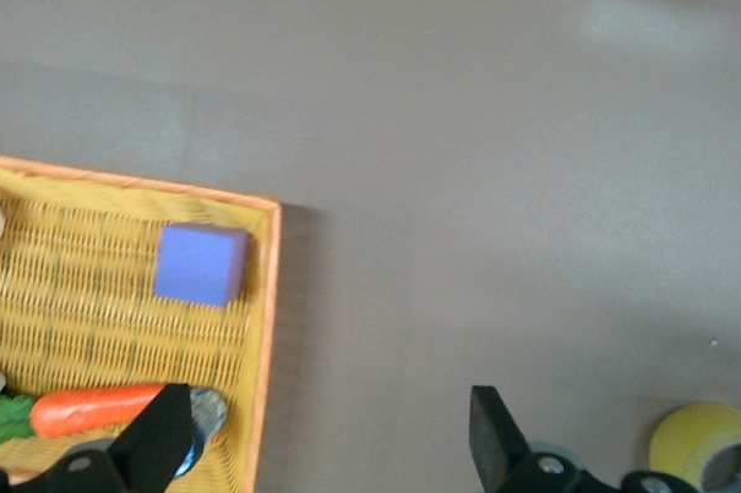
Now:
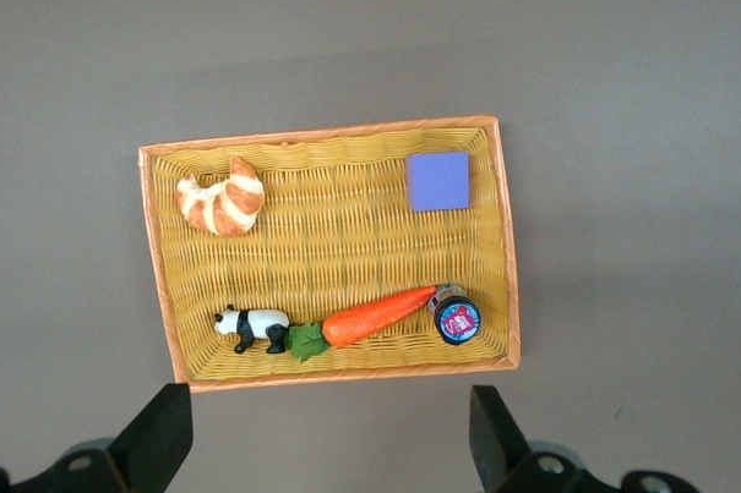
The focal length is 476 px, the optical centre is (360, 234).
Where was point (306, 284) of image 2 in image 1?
[42, 345]
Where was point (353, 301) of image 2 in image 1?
[93, 380]
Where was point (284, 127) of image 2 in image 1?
[58, 152]
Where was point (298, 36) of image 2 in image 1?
[98, 47]
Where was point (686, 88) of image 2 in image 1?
[549, 219]
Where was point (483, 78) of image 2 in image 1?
[306, 149]
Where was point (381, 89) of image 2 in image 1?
[182, 134]
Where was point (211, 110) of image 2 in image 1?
out of view
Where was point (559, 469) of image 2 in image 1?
on the gripper
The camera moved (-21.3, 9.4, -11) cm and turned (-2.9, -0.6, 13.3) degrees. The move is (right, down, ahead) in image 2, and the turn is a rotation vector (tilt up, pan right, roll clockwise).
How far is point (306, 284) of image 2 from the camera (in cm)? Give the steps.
Match in image 1: (42, 345)
Lens distortion: small
Without the rotation = (42, 345) rotated by (2.9, 0.6, -13.3) degrees = (84, 387)
Shift in x = 84 - 306 = -222 px
Pixels from centre = 84 - 360 = -276 px
Depth = (focal length * move right - pixels from centre * move ahead) / shift = (476 * (-21.3) - (-276) * (-11)) / (-222) = (-10138.8 - 3036) / (-222) = -13174.8 / (-222) = 59.3 cm
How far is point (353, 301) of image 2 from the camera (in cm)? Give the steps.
Match in image 1: (93, 380)
Lens distortion: small
Without the rotation = (93, 380) rotated by (2.9, 0.6, -13.3) degrees = (141, 409)
Shift in x = 141 - 353 = -212 px
Pixels from centre = 141 - 360 = -219 px
Depth = (focal length * move right - pixels from centre * move ahead) / shift = (476 * (-21.3) - (-219) * (-11)) / (-212) = (-10138.8 - 2409) / (-212) = -12547.8 / (-212) = 59.2 cm
